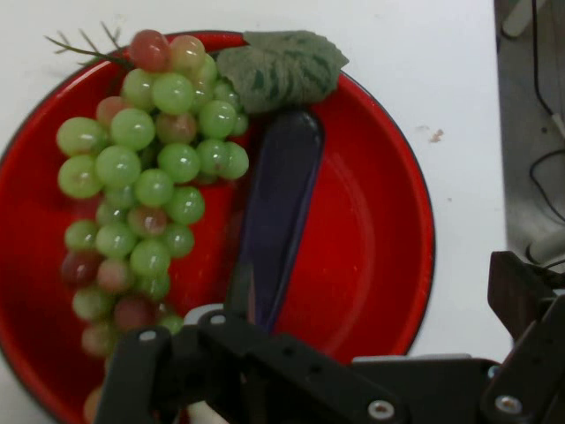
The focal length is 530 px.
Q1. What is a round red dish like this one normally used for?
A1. Holding or serving food

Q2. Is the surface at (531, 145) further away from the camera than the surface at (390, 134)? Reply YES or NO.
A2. YES.

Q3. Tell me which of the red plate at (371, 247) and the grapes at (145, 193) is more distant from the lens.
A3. The red plate.

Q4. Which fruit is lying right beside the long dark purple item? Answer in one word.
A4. Grapes

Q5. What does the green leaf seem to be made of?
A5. Fabric

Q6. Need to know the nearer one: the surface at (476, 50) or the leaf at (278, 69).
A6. The leaf at (278, 69).

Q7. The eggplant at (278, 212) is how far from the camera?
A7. Approx. 29.5 cm.

